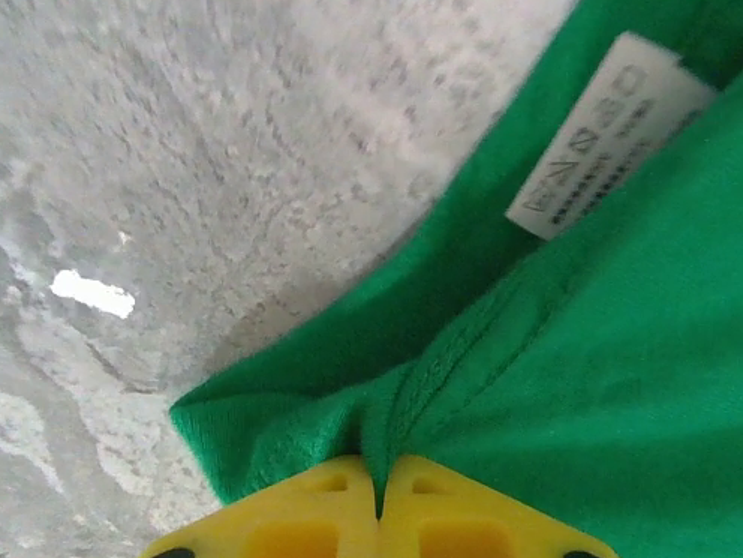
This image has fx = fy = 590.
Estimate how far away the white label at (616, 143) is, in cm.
8.9
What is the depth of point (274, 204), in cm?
9.2
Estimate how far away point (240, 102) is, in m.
0.086
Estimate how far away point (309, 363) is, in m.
0.101
